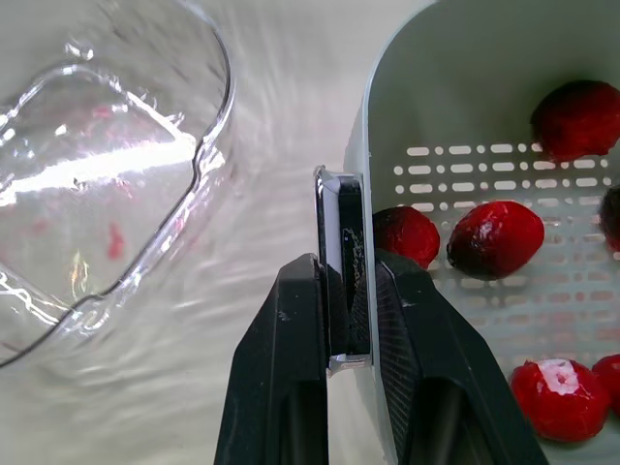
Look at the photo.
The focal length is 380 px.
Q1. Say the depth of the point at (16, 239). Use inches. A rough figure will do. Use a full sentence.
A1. The z-distance from the camera to the point at (16, 239) is 7 in.

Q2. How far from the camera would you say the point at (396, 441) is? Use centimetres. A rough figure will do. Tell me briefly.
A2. The point at (396, 441) sits 7 cm from the camera.

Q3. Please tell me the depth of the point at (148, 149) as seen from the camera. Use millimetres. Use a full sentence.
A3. The camera sees the point at (148, 149) at a depth of 198 mm.

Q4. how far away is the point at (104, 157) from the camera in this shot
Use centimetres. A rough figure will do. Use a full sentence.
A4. Measured from the camera, the point at (104, 157) is 20 cm away.

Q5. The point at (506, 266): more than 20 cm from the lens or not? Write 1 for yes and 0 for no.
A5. 0

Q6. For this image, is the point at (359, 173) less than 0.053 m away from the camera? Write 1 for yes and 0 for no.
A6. 0

